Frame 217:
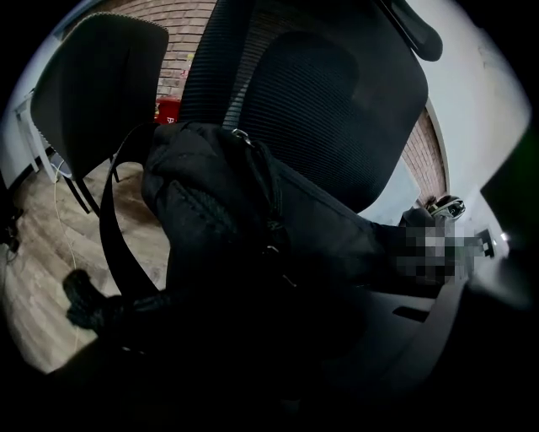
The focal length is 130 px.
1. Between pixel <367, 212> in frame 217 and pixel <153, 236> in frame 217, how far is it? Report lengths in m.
1.047 m
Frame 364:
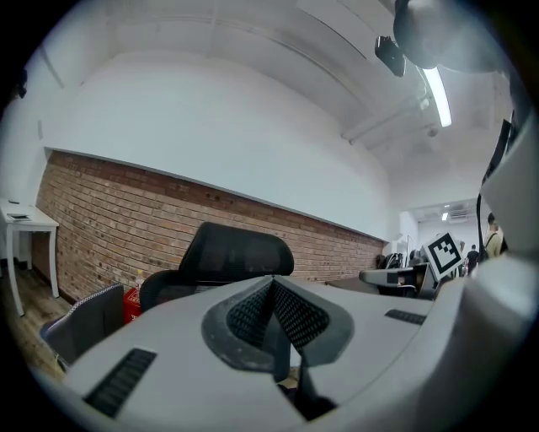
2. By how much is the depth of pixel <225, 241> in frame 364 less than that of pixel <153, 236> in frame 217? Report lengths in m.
0.176 m
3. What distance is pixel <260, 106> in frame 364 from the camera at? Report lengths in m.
1.000 m
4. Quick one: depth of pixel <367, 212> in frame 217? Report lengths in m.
0.500 m
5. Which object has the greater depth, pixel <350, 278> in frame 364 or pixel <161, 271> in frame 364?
pixel <350, 278> in frame 364
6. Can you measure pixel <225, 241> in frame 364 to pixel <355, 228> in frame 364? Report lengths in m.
1.585 m
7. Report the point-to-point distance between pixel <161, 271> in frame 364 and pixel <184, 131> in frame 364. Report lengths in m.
0.951 m
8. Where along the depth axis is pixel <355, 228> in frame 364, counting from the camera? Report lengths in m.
1.392 m
